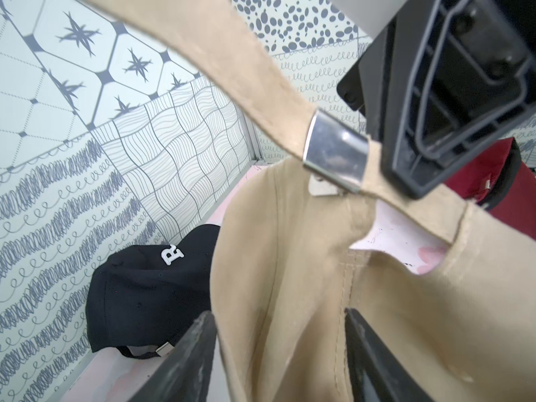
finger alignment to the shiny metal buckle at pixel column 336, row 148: 2 centimeters to the right, then 7 centimeters up
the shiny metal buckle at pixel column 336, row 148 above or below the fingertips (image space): above
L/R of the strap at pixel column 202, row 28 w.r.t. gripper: left
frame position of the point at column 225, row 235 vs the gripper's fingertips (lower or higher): higher
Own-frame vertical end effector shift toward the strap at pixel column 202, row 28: up
